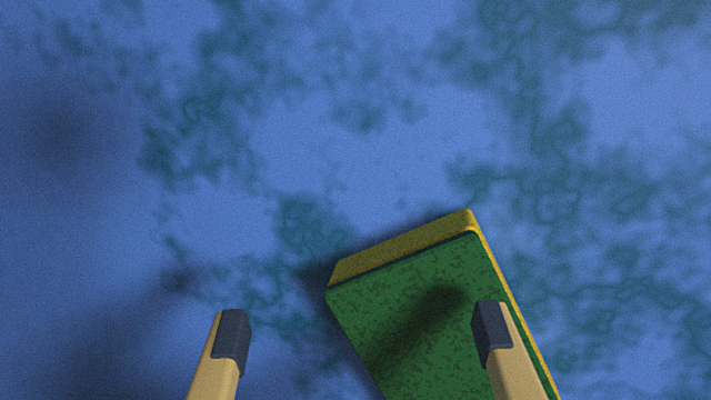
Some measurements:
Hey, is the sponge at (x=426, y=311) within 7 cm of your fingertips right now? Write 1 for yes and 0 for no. 1
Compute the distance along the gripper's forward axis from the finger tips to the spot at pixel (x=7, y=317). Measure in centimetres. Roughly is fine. 6 cm.
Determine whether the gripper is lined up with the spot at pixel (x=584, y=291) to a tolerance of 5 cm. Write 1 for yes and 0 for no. 0
